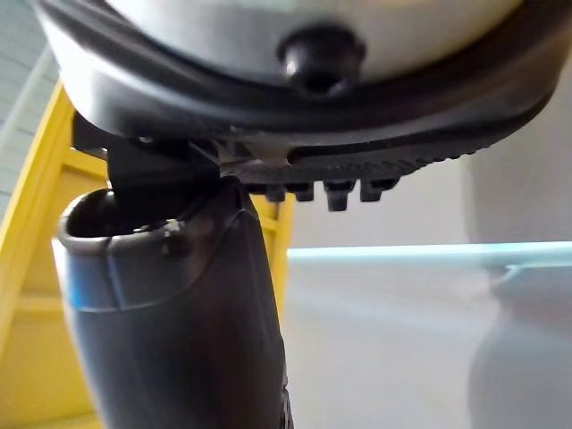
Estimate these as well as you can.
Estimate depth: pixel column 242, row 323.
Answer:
75 mm, roughly.
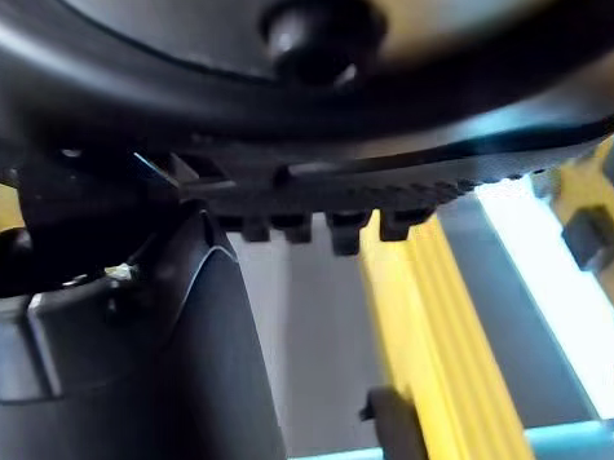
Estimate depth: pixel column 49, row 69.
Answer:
53 mm, roughly.
